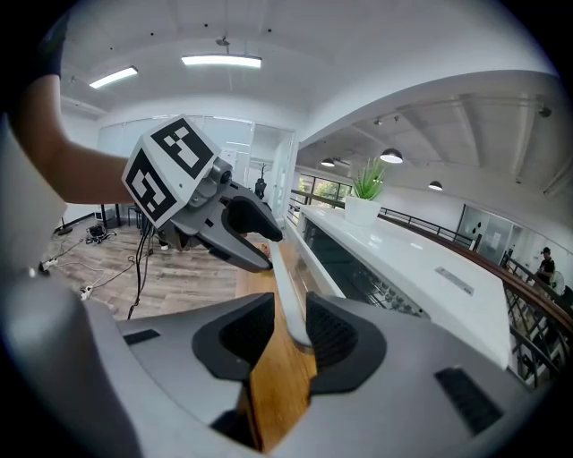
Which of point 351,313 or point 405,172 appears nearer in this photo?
point 351,313

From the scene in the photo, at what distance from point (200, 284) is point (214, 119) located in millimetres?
3036

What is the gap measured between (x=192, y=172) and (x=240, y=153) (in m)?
3.066

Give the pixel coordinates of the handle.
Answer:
(284, 285)

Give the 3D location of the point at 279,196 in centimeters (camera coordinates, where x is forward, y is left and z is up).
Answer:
(350.0, 27.6, 81.0)

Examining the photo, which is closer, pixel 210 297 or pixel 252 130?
pixel 210 297

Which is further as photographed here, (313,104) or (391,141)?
(391,141)

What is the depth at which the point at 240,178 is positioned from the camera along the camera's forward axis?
2.757 m

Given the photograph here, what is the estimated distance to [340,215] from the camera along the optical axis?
0.296 meters

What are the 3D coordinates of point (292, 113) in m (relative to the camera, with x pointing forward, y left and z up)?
(2.477, -0.045, 2.528)

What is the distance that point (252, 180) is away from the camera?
477.2cm

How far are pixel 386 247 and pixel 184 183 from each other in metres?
0.220

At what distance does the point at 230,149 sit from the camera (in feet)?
8.127

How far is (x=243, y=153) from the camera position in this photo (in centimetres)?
259.9

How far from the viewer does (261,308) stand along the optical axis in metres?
0.085

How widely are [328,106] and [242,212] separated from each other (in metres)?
2.613

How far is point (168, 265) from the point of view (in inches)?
51.10

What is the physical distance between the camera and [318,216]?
270 mm
